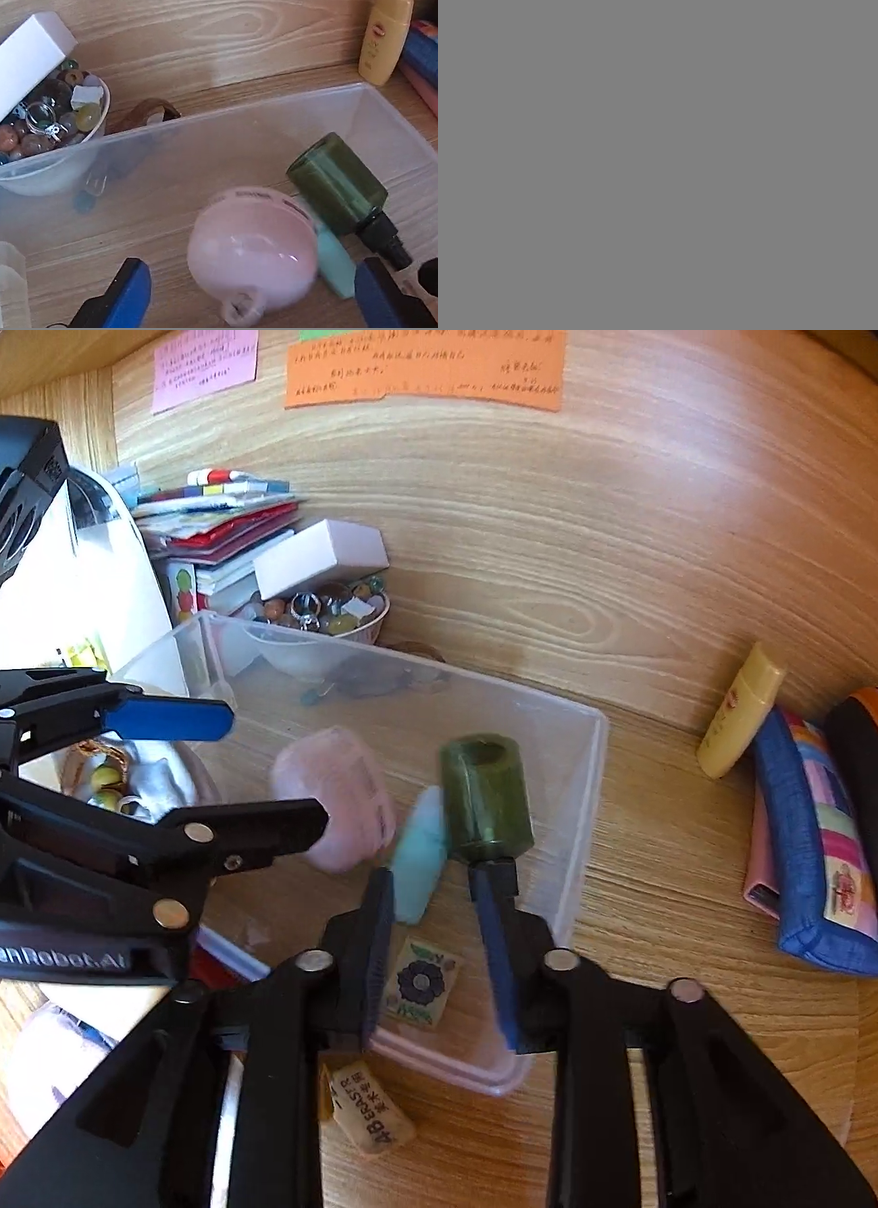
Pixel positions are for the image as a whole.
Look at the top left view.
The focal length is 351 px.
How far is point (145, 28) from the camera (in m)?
0.249
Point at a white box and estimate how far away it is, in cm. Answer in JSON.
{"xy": [15, 73], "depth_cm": 15.7}
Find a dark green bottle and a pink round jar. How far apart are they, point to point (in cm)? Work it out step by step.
Dark green bottle: pixel (338, 184), depth ≈ 19.6 cm
Pink round jar: pixel (253, 255), depth ≈ 13.8 cm
Gap in the image plane ≈ 5.5 cm
Depth gap = 19.6 − 13.8 = 5.8 cm
Total distance = √(gap in the image plane² + depth gap²) = √(5.5² + 5.8²) = 8.0 cm
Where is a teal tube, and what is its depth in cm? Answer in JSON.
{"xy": [336, 264], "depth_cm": 19.1}
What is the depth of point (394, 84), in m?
0.349
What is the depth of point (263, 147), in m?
0.209
